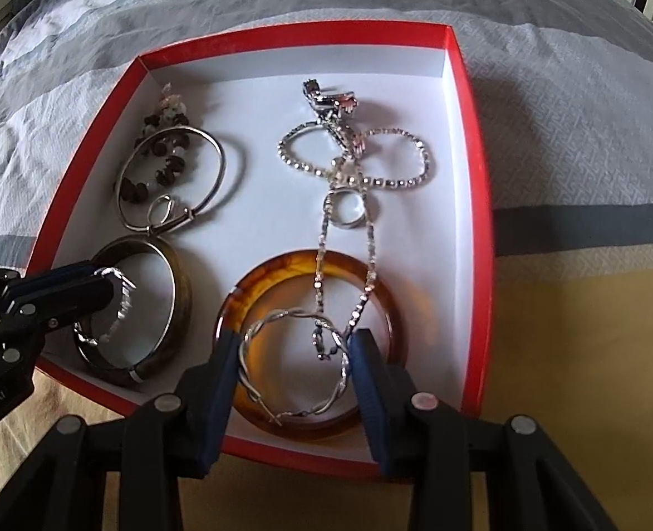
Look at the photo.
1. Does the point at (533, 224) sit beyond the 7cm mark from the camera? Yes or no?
Yes
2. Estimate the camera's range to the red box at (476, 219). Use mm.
113mm
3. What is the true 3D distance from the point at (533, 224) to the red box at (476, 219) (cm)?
4.8cm
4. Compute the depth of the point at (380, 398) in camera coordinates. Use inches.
3.1in
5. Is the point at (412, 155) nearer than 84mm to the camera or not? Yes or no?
No
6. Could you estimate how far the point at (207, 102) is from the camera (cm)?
19.1cm
